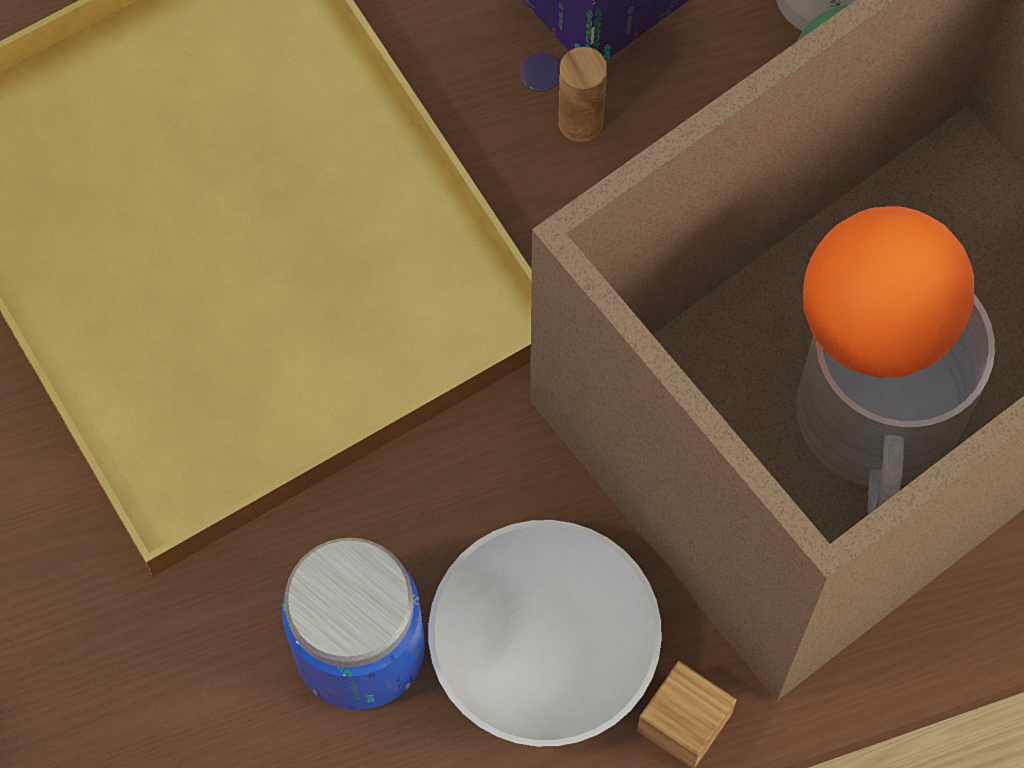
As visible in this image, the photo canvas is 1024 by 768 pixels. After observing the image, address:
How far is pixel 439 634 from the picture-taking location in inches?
49.10

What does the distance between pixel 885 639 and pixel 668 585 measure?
4.39 inches

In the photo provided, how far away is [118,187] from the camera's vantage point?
53.46 inches

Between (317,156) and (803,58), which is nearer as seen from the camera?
(803,58)

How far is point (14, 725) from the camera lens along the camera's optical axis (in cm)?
126.0

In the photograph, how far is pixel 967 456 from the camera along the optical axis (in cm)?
107.5

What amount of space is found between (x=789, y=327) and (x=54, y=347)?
384 millimetres

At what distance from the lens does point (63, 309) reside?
133.4 cm

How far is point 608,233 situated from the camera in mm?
1149

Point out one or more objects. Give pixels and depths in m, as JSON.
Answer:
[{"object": "bowl", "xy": [544, 633], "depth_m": 1.271}, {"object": "block", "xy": [686, 714], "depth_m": 1.226}]

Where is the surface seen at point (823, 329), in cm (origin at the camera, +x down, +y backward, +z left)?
(-2.5, -118.5, -14.5)

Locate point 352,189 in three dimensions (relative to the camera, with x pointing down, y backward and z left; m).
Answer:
(-0.104, -1.357, 0.085)

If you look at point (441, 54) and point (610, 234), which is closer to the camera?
point (610, 234)

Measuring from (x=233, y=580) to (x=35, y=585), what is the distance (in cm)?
10.0

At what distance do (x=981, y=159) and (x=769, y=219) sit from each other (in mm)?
140

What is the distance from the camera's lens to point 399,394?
131.7 centimetres

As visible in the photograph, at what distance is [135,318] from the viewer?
133.2cm
